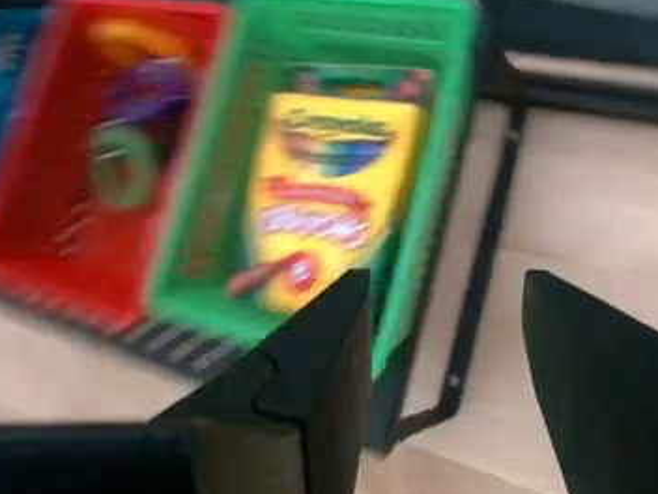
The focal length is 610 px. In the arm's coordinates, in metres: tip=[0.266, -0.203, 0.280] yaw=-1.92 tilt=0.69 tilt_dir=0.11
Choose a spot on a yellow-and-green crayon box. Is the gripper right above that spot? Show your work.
Yellow-and-green crayon box: pixel (328, 197)
Going straight down, the gripper lands at: (580, 334)
Offset right in the picture: about -0.100 m
Offset up in the picture: about 0.061 m
Picture right, in the arm's axes = (cos(yaw), sin(yaw)) = (cos(-1.92), sin(-1.92)) = (-0.342, -0.940)
Picture up, in the arm's axes = (-sin(yaw), cos(yaw)) = (0.940, -0.342)
Move = offset right * picture right + offset up * picture up = -0.100 * (-0.342, -0.940) + 0.061 * (0.940, -0.342) = (0.092, 0.073) m
New position = tip + move = (0.266, -0.203) + (0.092, 0.073) = (0.358, -0.130) m
Distance to move = sqrt(0.092^2 + 0.073^2) = 0.117 m
Lined up (within 0.02 m)? 0.117 >= 0.02, so no
